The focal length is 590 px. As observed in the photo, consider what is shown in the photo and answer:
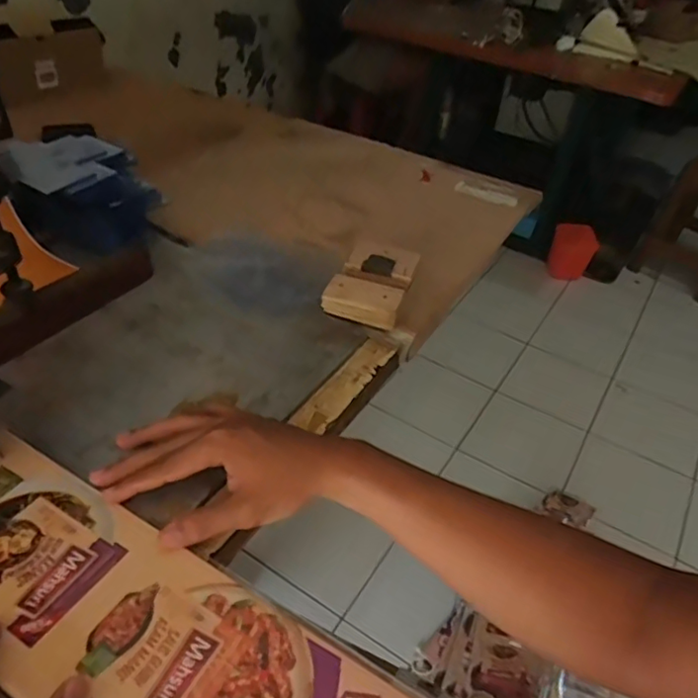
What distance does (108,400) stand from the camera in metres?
0.527

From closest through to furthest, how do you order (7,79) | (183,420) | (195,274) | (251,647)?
(251,647)
(183,420)
(195,274)
(7,79)

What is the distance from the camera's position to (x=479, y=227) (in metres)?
0.918

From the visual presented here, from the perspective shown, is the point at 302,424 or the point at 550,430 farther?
the point at 550,430

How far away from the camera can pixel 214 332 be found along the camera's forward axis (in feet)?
2.002

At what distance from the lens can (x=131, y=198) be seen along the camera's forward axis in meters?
0.708

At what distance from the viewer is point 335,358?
1.957 ft

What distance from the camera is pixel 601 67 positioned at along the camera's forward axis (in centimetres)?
227.8

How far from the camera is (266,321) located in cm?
63.5

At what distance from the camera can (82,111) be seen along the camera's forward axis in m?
1.084

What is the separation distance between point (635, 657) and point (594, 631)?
27mm

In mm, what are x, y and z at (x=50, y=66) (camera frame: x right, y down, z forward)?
(-554, -524, 1094)

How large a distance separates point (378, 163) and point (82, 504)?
27.82 inches

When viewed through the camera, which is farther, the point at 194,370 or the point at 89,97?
the point at 89,97

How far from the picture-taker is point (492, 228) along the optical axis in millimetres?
912

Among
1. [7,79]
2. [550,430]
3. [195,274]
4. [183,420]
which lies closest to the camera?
[183,420]

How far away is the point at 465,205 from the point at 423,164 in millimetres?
137

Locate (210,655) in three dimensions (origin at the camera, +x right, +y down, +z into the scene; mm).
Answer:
(-85, 189, 362)

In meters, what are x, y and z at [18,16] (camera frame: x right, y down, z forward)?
(-0.977, -0.982, 1.739)

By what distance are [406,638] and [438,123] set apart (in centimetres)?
219.2

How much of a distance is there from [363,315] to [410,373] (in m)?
1.423

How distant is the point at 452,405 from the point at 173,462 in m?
1.691
